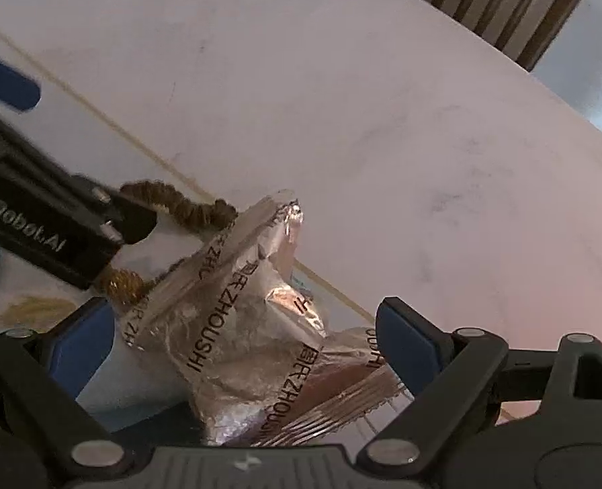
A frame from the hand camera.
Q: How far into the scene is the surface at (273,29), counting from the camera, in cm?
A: Approx. 34.4 cm.
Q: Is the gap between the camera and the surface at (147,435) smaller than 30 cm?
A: Yes.
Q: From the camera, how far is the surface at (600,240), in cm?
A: Approx. 32.4 cm.
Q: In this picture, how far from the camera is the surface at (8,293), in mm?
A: Approx. 205 mm.
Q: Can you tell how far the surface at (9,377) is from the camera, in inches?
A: Approx. 2.9 in.
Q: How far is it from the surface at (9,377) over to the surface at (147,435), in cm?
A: Approx. 13.4 cm.
